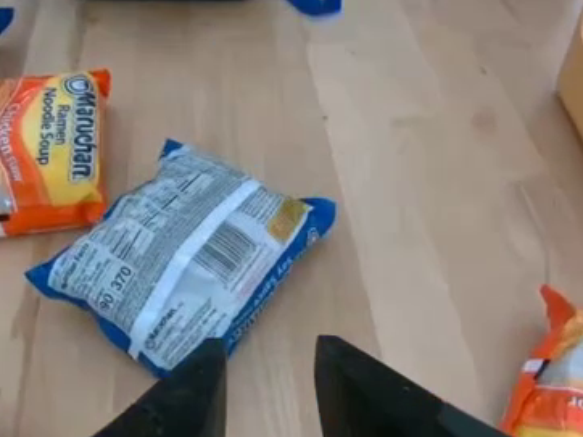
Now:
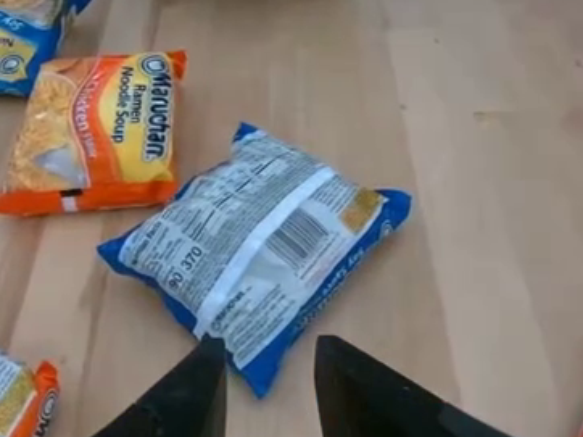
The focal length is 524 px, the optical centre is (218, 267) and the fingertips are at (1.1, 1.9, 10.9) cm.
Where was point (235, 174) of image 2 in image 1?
[161, 192]
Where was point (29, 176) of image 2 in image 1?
out of view
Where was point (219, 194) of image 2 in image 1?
[146, 212]
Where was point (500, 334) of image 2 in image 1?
[425, 331]
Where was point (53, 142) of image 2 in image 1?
out of view
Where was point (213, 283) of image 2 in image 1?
[144, 301]
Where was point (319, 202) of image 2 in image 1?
[245, 214]
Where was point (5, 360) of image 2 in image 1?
out of view
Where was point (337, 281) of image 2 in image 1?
[267, 291]
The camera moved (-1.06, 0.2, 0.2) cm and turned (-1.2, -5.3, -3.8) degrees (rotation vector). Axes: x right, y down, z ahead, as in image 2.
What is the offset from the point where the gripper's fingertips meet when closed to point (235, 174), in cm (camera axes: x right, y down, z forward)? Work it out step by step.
In image 1: (161, 192)
Lens distortion: small
Without the rotation = (161, 192) rotated by (1.2, 5.3, 3.8) degrees = (215, 179)
Parallax in x = 215 − 235 = -20 px
Pixels from centre = 215 − 218 = -3 px
Depth = (focal length × move right − pixels from centre × move ahead) ÷ parallax = (524 × (-1.06) − (-3) × 0.2) ÷ (-20) = (-555.44 − (-0.6)) ÷ (-20) = -554.84 ÷ (-20) = 27.7 cm
Right of the camera = (x − centre x) × depth ÷ focal length = (235 − 218) × 27.7 ÷ 524 = 0.9 cm
Down from the camera = (y − centre y) × depth ÷ focal length = (174 − 267) × 27.7 ÷ 524 = -4.9 cm
Offset = (right, down, depth) − fingertips = (0.9, -4.9, 27.7) − (1.1, 1.9, 10.9) = (-0.2, -6.8, 16.8) cm
Between the fingers? no
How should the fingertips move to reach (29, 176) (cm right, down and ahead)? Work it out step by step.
In image 1: out of view, so can't triangulate
Estimated depth ≈ 31.9 cm
Right of the camera = (x − centre x) × depth ÷ focal length = (29 − 218) × 31.9 ÷ 524 = -11.5 cm
Down from the camera = (y − centre y) × depth ÷ focal length = (176 − 267) × 31.9 ÷ 524 = -5.5 cm
Offset = (right, down, depth) − fingertips = (-11.5, -5.5, 31.9) − (1.1, 1.9, 10.9) = (-12.6, -7.4, 21.0) cm
Between the fingers? no
